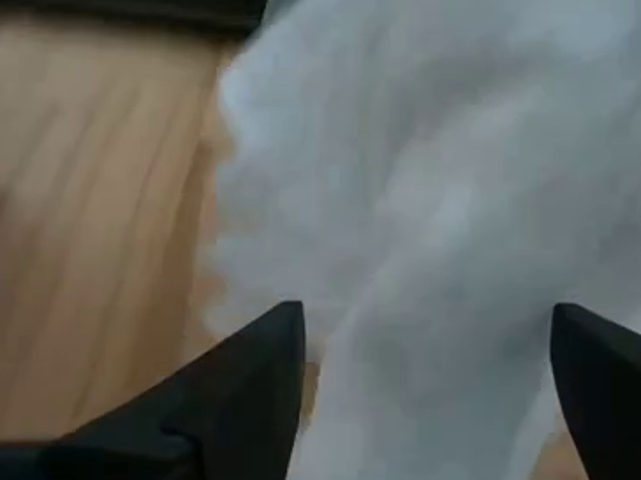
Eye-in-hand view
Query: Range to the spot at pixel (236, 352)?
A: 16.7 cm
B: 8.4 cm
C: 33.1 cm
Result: B
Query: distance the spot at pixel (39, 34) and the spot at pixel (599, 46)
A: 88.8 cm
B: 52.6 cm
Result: B
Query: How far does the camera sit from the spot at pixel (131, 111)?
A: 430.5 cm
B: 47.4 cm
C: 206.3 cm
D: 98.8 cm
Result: B
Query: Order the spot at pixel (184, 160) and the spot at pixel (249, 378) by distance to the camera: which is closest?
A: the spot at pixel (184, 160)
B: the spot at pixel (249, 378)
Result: B
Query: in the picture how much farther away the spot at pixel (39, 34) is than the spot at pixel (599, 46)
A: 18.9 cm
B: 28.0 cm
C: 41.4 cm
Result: C
